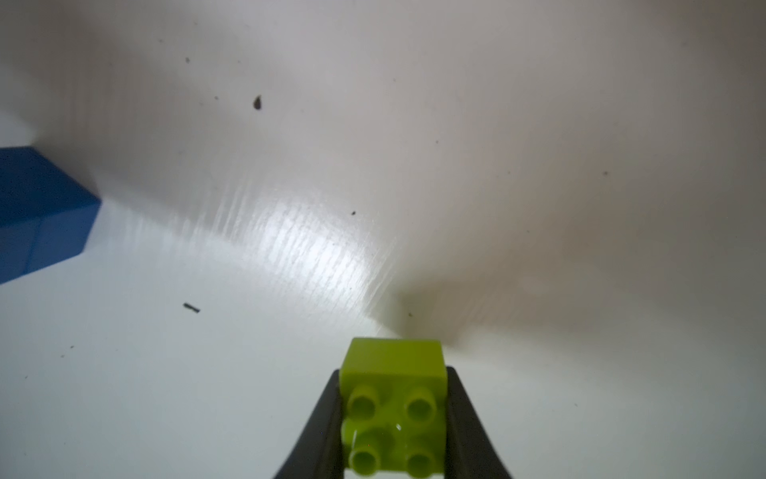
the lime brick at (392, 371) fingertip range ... 2.3 cm
